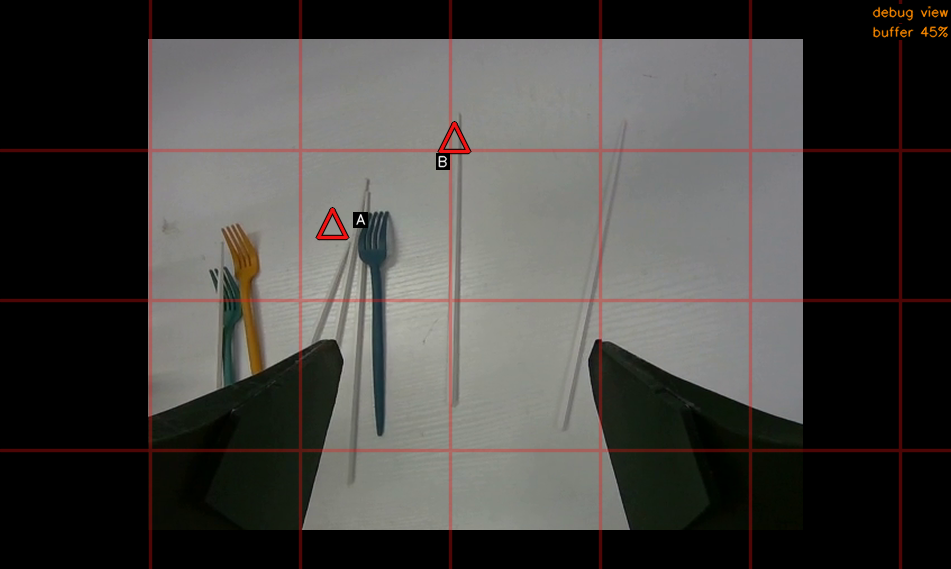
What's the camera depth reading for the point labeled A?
about 36.7 cm
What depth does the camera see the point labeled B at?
about 36.1 cm
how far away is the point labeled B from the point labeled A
about 12.3 cm
